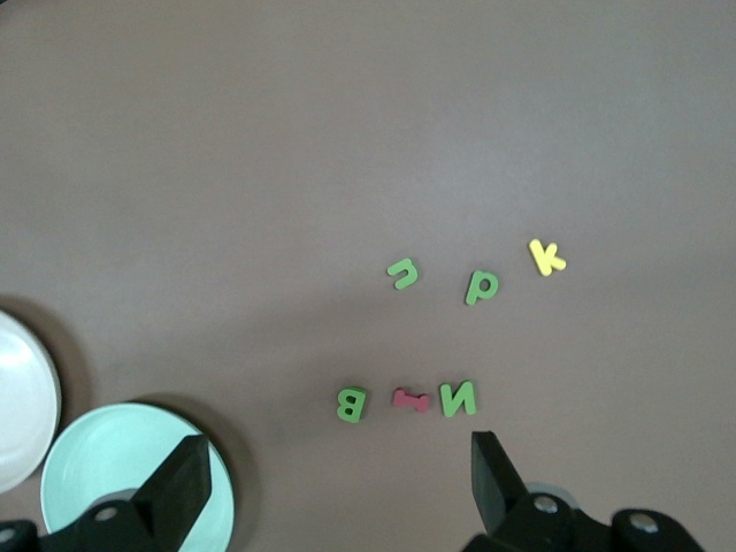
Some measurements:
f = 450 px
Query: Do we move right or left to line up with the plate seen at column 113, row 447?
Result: Left.
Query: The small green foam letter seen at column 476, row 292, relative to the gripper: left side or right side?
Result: Right.
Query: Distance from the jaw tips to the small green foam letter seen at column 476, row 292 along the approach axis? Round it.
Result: 24 centimeters.
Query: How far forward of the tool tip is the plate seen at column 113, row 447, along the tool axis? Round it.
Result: 27 centimeters.
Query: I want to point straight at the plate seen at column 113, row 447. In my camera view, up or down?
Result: Down.
